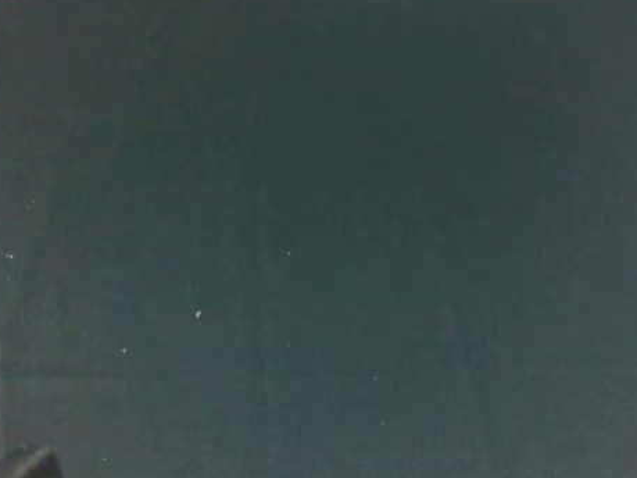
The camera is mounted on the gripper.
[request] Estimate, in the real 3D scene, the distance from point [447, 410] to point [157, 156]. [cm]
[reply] about 23.4 centimeters
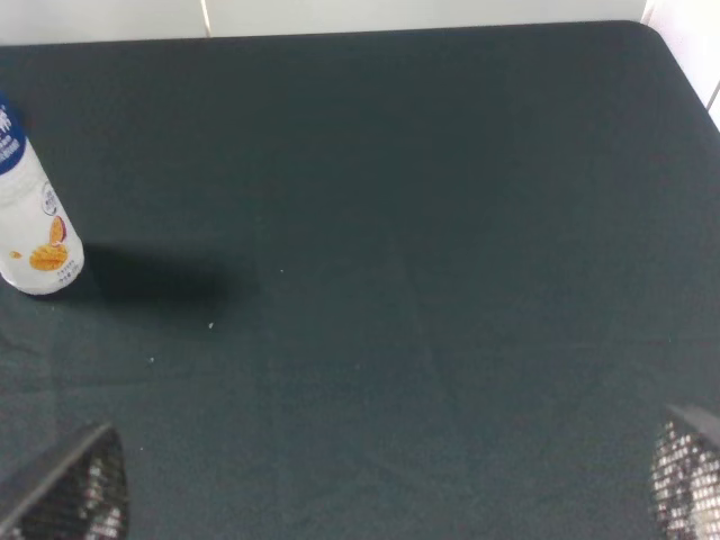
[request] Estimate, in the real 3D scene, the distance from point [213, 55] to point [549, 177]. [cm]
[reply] about 31.6 centimeters
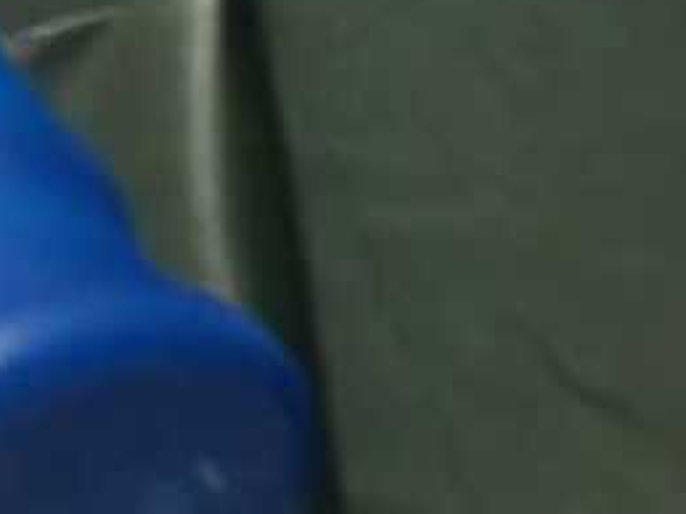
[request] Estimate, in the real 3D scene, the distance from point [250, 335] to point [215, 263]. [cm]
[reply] about 25.9 centimeters
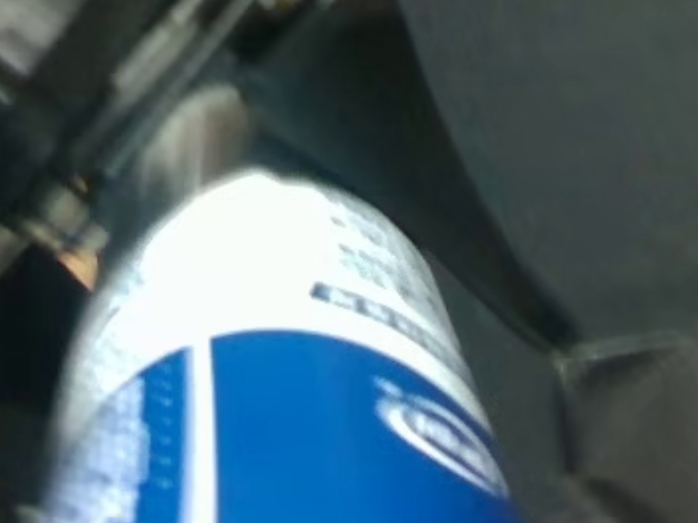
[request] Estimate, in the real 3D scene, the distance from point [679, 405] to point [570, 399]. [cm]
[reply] about 4.0 centimeters
